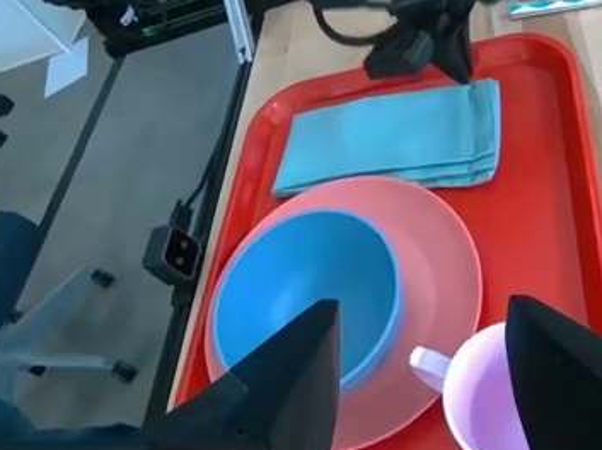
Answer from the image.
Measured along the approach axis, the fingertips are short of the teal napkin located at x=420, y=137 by 43.7 cm.
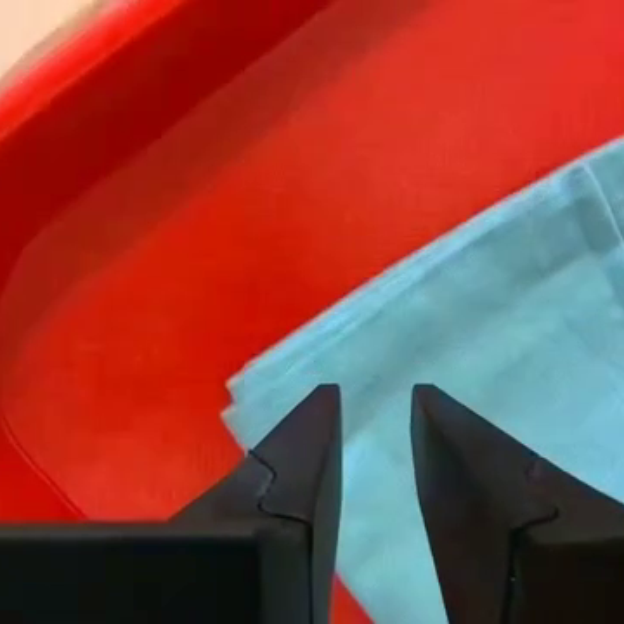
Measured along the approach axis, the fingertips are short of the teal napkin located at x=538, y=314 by 5.0 cm.
